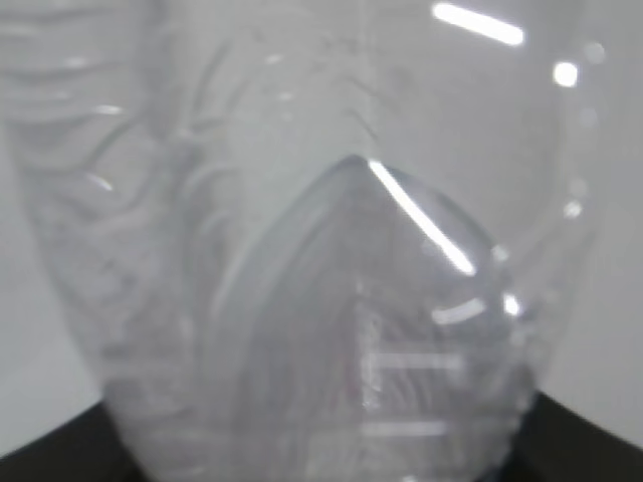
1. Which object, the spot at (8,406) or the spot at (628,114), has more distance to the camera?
The spot at (628,114).
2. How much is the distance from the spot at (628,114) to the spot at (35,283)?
38.3 centimeters.
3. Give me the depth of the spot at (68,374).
30.4 centimeters.
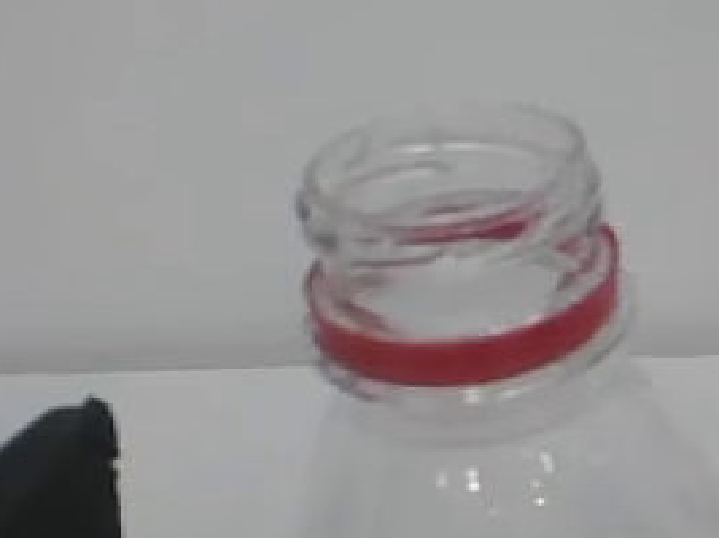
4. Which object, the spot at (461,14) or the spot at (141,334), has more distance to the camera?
The spot at (141,334).
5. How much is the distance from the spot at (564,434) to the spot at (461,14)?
14.4 centimeters.
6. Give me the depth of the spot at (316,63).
45.7 centimeters.
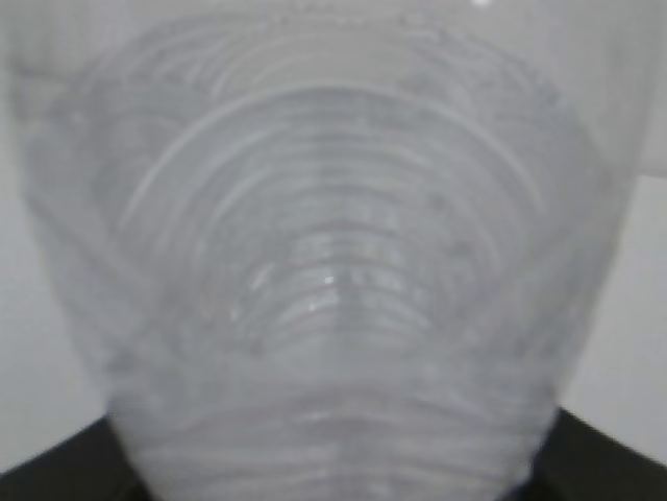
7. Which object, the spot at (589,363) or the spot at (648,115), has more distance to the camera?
The spot at (648,115).
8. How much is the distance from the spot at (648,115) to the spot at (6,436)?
47.1 centimeters.
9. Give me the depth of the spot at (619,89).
39.8 centimeters.
